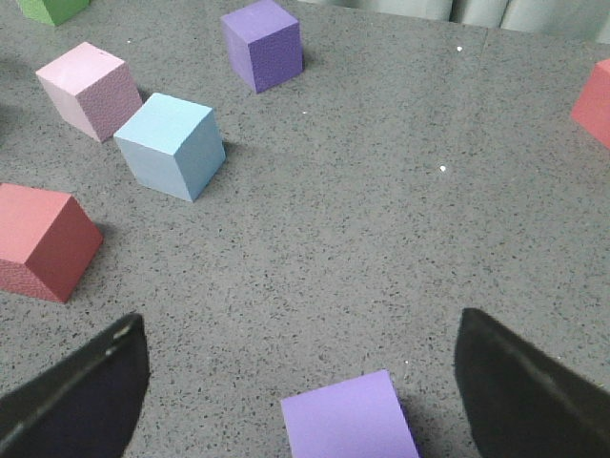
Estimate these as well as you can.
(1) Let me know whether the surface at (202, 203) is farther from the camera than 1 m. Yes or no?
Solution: no
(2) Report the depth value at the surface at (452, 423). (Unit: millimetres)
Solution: about 299 mm
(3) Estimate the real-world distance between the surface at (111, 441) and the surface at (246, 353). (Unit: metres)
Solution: about 0.243 m
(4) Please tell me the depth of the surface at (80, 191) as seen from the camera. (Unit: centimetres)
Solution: about 43.3 cm
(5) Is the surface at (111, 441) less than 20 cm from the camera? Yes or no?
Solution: yes
